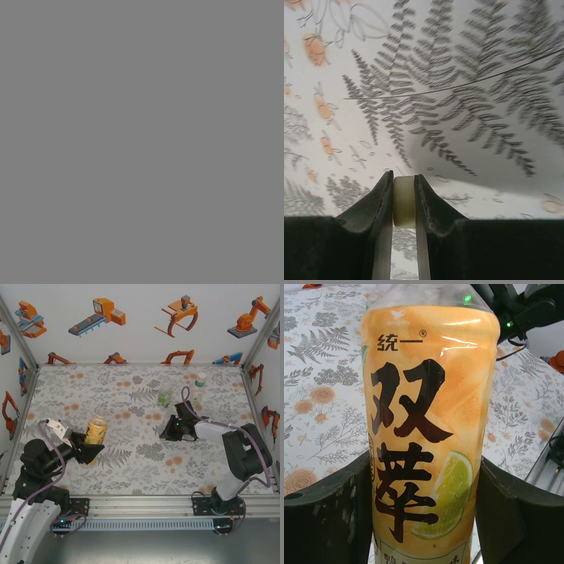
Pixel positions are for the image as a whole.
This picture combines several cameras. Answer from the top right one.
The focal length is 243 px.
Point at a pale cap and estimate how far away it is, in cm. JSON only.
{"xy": [404, 198], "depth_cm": 13.0}
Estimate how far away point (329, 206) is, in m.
0.261
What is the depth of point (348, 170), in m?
0.203
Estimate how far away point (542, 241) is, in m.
0.033
